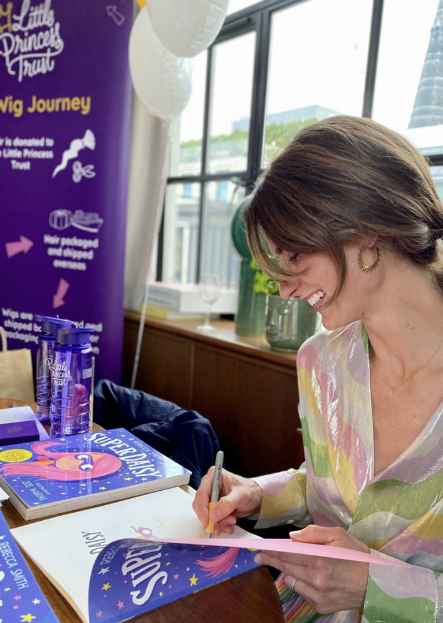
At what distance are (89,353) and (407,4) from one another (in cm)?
190

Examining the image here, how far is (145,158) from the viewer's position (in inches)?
124

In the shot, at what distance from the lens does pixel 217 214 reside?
321cm

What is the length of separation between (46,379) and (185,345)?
1241mm

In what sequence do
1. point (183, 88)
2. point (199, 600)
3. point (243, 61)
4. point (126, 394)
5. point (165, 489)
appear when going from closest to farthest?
point (199, 600) → point (165, 489) → point (126, 394) → point (183, 88) → point (243, 61)

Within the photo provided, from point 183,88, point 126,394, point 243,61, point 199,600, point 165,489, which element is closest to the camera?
point 199,600

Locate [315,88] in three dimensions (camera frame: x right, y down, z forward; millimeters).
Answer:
(432, -1028, 2559)

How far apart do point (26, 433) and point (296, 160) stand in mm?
763

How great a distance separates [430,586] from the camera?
2.73ft

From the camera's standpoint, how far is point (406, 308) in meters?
1.04

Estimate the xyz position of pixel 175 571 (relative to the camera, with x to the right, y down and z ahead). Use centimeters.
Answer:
(-6, 35, 75)

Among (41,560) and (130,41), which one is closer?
(41,560)

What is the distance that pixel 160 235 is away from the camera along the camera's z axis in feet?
11.6

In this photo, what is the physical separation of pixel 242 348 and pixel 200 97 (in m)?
1.77

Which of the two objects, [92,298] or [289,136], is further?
[92,298]

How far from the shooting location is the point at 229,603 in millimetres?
718

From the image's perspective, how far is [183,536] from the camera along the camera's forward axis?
2.74ft

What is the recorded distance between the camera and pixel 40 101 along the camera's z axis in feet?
8.85

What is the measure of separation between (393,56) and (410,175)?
153cm

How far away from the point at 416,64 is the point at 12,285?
2.11 metres

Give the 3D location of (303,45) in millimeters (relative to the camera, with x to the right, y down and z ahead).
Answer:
(384, -1244, 2602)

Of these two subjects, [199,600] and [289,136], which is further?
[289,136]

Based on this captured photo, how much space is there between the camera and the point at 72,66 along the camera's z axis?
258 centimetres
